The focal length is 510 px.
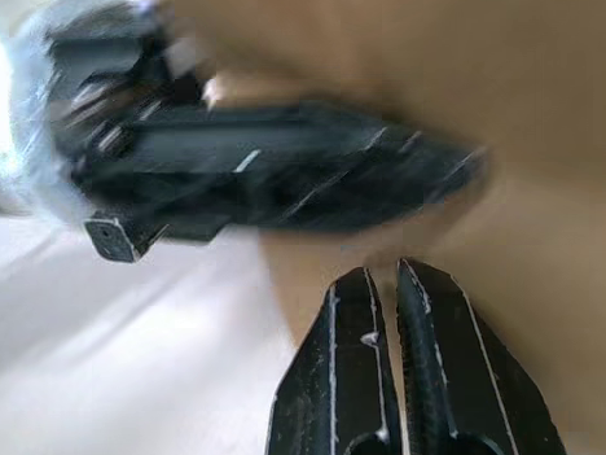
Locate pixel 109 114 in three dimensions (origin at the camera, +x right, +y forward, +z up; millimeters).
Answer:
(-41, 110, 24)

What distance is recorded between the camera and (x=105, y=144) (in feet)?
0.344

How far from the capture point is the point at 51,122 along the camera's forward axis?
0.360 ft

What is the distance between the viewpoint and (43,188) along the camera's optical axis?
0.364 ft

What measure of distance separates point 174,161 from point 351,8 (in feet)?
0.145

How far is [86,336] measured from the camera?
0.668 ft

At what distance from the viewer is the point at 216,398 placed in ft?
0.535

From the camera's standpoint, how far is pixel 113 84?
113 mm

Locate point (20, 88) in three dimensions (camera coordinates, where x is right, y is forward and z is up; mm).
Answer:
(-60, 110, 29)

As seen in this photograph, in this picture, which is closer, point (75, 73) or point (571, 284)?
point (571, 284)

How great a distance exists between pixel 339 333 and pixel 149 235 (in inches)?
2.32

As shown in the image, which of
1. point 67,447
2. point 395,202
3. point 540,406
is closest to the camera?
point 540,406

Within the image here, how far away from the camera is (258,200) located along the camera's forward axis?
98 millimetres

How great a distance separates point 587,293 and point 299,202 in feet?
0.167

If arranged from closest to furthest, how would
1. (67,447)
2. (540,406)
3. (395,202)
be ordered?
(540,406), (395,202), (67,447)

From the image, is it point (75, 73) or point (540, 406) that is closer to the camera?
point (540, 406)

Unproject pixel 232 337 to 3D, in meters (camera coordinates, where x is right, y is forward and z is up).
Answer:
(-0.024, 0.177, -0.038)

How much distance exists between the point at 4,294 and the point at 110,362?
85mm

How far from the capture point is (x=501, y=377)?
6.4 cm

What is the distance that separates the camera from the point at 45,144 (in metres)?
0.109

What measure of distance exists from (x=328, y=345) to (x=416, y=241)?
0.031 metres
